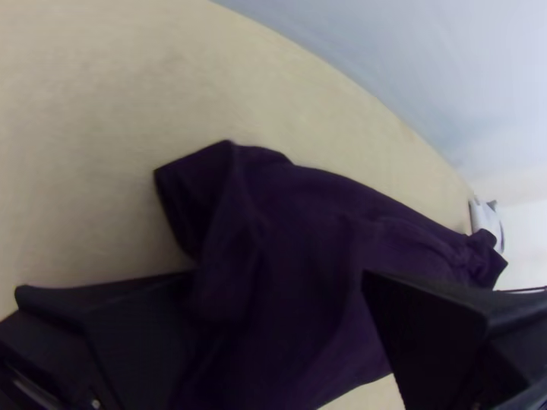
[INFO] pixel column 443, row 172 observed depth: 38.3 centimeters
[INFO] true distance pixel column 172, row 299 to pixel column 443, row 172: 45.5 centimeters
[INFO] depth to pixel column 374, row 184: 22.0 centimeters
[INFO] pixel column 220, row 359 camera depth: 9.4 centimeters
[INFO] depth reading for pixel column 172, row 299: 7.8 centimeters
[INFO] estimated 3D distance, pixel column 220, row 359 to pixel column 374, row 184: 18.8 centimeters
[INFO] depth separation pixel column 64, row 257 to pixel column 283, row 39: 9.9 centimeters
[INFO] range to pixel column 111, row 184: 9.7 centimeters
